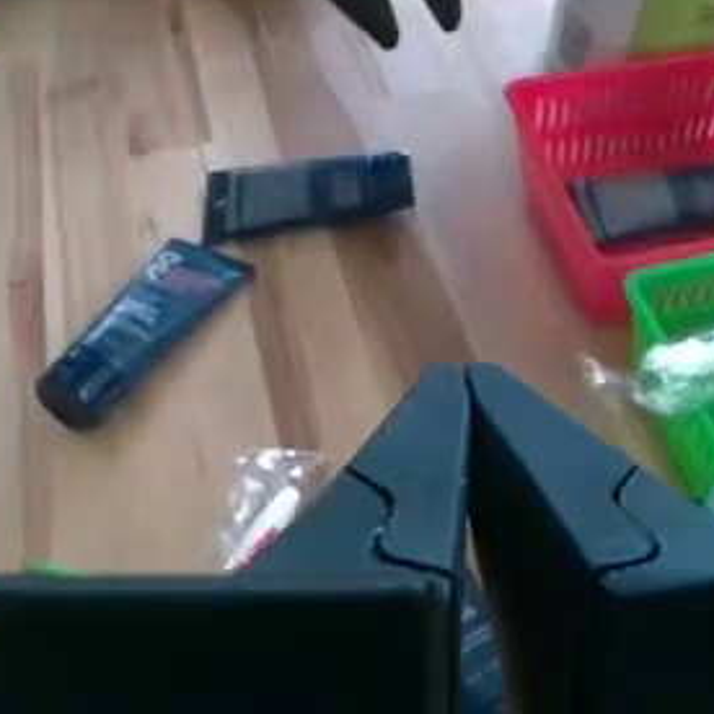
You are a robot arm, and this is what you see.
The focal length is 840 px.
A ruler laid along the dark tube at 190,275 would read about 0.099 m.
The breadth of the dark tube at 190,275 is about 0.030 m.
